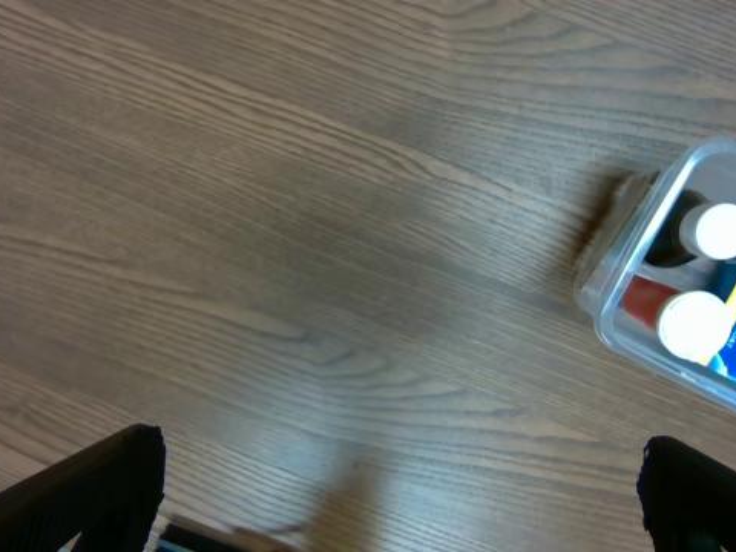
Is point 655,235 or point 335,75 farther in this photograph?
point 335,75

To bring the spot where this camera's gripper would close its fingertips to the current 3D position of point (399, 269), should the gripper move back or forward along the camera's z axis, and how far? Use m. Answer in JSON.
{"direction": "forward", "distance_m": 0.291}

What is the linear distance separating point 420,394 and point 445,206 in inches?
5.94

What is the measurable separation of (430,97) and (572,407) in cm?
26.5

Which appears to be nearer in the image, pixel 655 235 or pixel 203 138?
pixel 655 235

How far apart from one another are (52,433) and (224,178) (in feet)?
0.874

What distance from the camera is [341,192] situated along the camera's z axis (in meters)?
0.383

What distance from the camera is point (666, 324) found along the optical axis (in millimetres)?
235

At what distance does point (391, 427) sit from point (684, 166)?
0.279 m

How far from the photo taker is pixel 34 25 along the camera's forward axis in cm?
39.2

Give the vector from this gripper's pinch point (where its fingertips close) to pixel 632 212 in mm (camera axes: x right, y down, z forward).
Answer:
(165, -75, 215)

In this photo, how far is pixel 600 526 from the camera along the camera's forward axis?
15.65 inches

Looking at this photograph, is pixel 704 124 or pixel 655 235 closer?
pixel 655 235

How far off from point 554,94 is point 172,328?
347 mm

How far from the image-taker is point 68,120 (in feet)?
1.310

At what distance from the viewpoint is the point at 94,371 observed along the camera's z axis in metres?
0.427

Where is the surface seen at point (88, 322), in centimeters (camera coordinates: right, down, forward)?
(-22.8, 3.8, 42.1)

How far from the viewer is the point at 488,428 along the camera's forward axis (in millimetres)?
396

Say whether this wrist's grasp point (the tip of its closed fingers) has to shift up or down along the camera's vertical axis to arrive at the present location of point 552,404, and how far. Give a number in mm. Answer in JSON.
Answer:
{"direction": "down", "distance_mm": 68}

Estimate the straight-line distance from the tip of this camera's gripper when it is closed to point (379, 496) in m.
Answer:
0.353

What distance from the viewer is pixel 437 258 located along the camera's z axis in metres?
0.382

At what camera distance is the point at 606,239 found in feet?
1.152

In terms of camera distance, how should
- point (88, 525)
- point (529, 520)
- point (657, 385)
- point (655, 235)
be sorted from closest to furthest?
point (88, 525) → point (655, 235) → point (657, 385) → point (529, 520)

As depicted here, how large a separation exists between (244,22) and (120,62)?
10.1cm

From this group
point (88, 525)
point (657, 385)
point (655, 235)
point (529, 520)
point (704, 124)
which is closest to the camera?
point (88, 525)

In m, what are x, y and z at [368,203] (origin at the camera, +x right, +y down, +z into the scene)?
(0.001, -0.055, 0.382)

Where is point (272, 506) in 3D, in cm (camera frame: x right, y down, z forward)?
(-8.1, 19.6, 42.7)
